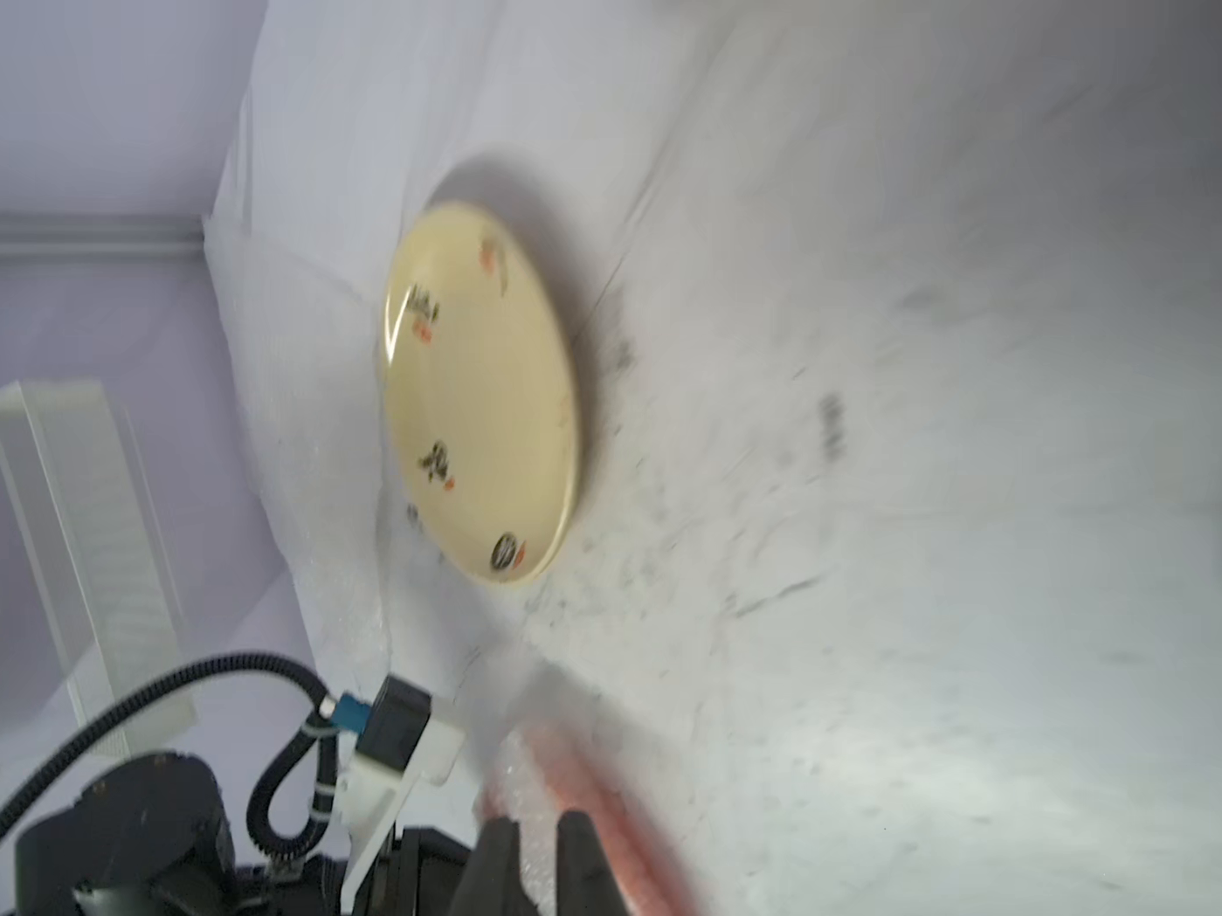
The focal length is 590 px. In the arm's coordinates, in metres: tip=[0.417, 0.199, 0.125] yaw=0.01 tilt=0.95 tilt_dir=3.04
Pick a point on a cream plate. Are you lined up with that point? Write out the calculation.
Cream plate: pixel (479, 376)
Spot straight below the gripper: (868, 634)
Offset right in the picture ~ -0.185 m
Offset up in the picture ~ 0.040 m
Picture right, in the arm's axes = (cos(yaw), sin(yaw)) = (cos(0.01), sin(0.01)) = (1.000, 0.010)
Picture up, in the arm's axes = (-sin(yaw), cos(yaw)) = (-0.010, 1.000)
Move = offset right * picture right + offset up * picture up = -0.185 * (1.000, 0.010) + 0.040 * (-0.010, 1.000) = (-0.185, 0.038) m
New position = tip + move = (0.417, 0.199) + (-0.185, 0.038) = (0.232, 0.237) m
Length of the move = sqrt((-0.185)**2 + 0.038**2) = 0.189 m
Lined up (within 0.02 m)? 0.189 >= 0.02, so no
